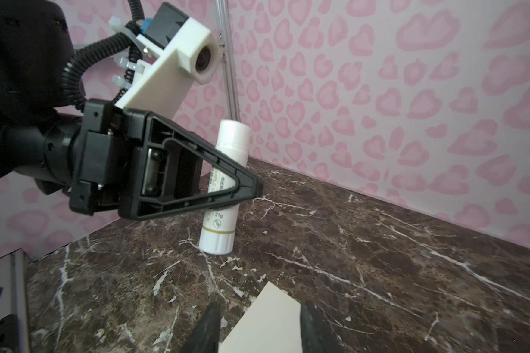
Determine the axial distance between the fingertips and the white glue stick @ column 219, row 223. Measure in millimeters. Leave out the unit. 53
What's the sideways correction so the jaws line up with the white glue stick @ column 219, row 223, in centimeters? 2.6 left
